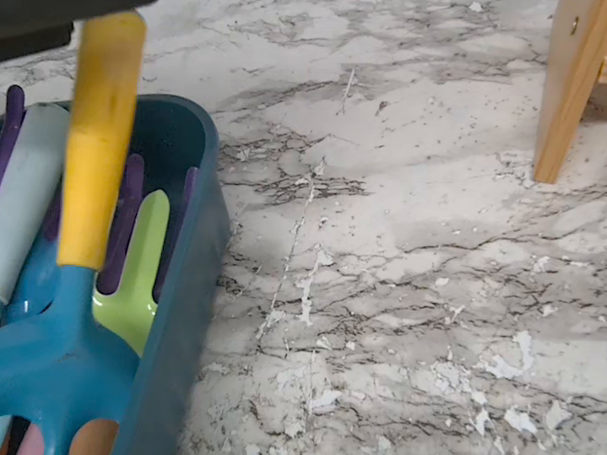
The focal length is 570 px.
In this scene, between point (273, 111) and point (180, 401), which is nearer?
point (180, 401)

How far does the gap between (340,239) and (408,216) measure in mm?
39

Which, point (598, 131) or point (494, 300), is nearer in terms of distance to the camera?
point (494, 300)

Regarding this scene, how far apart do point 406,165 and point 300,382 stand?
0.465ft

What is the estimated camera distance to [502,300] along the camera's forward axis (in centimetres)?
27.0

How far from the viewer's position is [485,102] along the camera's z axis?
0.361 metres

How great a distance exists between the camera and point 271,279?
0.991 ft

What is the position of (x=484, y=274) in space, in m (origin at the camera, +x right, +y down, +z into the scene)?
(0.089, 0.023, 0.281)

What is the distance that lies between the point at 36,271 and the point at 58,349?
0.240 ft

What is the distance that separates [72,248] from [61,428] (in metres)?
0.066

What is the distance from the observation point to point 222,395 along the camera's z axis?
263mm

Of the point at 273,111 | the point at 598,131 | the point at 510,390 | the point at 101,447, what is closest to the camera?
the point at 101,447

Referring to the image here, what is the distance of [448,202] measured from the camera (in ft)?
1.033

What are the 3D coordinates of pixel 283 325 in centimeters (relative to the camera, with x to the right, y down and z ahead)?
(-1.0, 4.7, 28.2)

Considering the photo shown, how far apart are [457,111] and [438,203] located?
7.3cm

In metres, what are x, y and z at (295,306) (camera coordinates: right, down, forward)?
(-0.004, 0.038, 0.289)

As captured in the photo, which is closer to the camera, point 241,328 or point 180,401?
point 180,401

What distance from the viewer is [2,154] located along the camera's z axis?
28.7cm

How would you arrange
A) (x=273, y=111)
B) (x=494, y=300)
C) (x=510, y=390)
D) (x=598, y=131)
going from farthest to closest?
(x=273, y=111), (x=598, y=131), (x=494, y=300), (x=510, y=390)

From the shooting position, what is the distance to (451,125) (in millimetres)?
353

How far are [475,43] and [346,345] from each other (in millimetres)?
236

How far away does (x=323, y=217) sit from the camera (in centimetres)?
32.4

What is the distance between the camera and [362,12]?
45.2 cm
